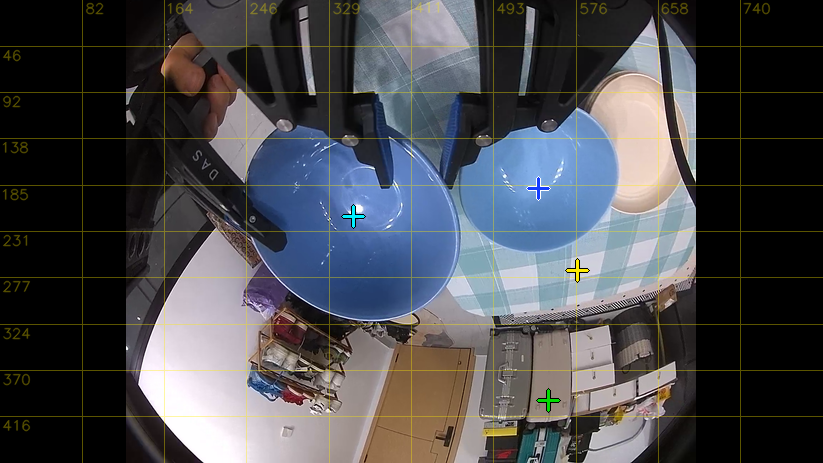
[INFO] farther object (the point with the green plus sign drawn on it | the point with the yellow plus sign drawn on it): point with the green plus sign drawn on it
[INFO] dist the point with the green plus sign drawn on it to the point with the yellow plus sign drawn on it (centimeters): 156.0
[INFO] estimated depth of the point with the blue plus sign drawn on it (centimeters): 29.1
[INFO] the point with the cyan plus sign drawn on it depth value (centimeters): 22.3
